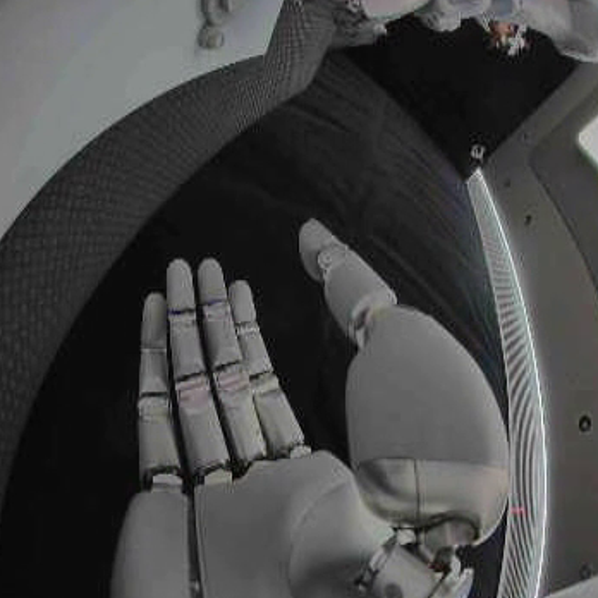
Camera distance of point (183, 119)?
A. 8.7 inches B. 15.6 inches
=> A.
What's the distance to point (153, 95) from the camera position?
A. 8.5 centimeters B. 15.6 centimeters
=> B.
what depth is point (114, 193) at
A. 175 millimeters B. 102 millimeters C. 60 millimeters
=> A.
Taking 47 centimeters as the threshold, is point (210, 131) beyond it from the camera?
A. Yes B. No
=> B.
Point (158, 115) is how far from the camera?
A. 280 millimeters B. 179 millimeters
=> B.
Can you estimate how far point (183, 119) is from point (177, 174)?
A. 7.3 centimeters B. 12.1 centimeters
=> A.
